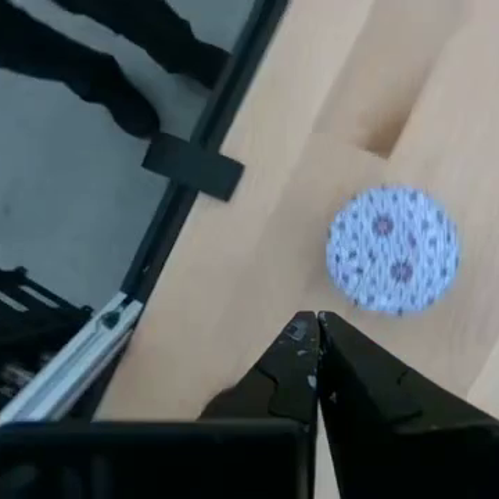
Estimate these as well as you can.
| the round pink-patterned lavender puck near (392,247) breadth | 6.0 centimeters. |
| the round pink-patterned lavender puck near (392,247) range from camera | 20.9 centimeters. |
